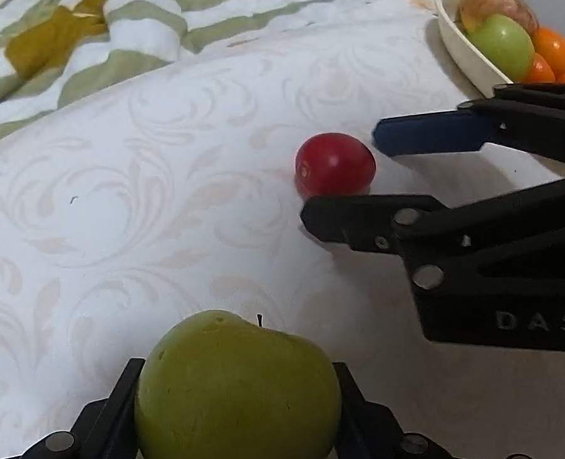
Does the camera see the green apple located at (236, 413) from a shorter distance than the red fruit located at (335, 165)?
yep

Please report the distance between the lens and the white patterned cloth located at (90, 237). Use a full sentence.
The distance between the lens and the white patterned cloth located at (90, 237) is 5.4 inches.

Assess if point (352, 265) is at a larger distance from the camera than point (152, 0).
nope

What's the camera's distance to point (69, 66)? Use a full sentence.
From the viewpoint of this photo, point (69, 66) is 15.3 inches away.

